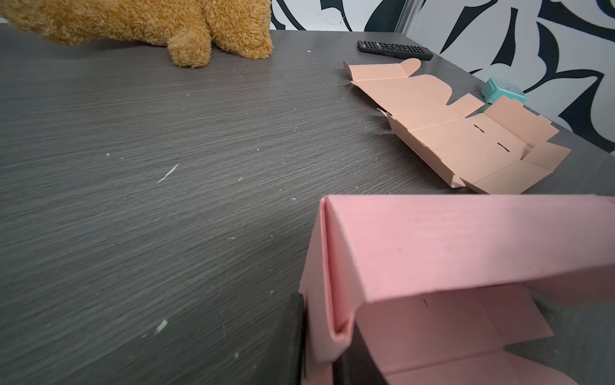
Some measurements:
> How far in the gripper's pointing direction does the tan cardboard blank @ [490, 151] lie beyond the fingertips? Answer in inches. Leave out the unit.
9.4
> Which side would I find the tan cardboard blank @ [490, 151] on relative to my fingers, left or right?
right
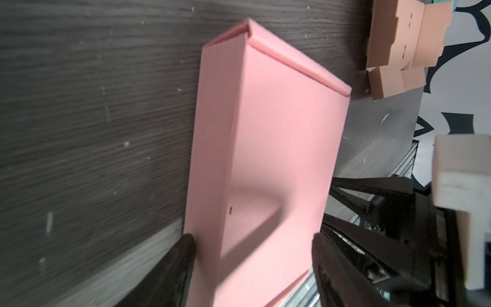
> How far in the gripper's pointing direction does the pink paper box @ [271, 105] lie beyond the fingertips? Answer in inches. Leave out the unit.
0.7
> Which side would I find the pink paper box @ [271, 105] on relative to my fingers, left or right?
right
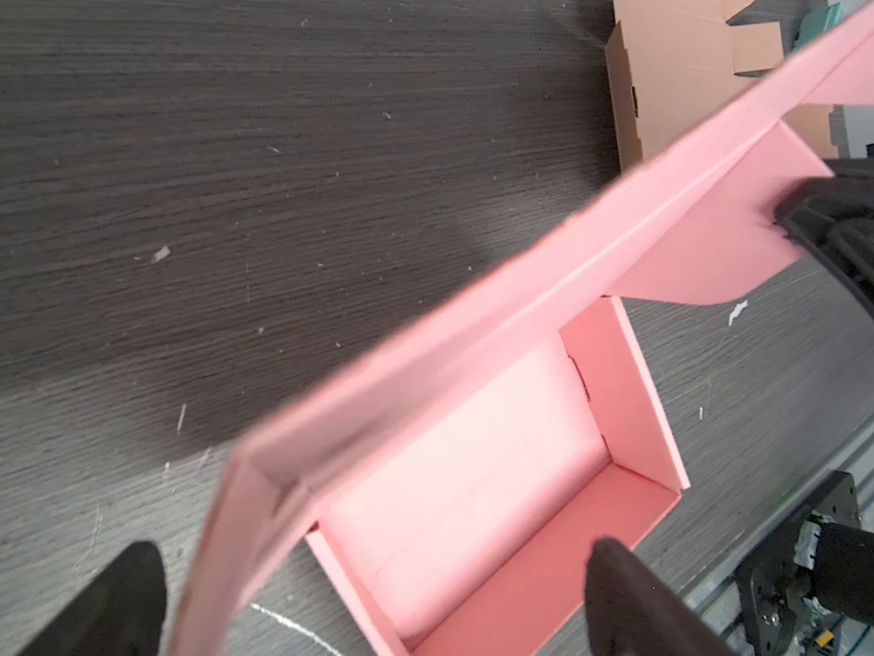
> How far in the gripper's pointing direction does the pink paper box @ [483, 446] lie beyond the fingertips? Answer in inches. Leave out the unit.
5.3
> Which side would I find the pink paper box @ [483, 446] on relative to my fingers, left or right?
right
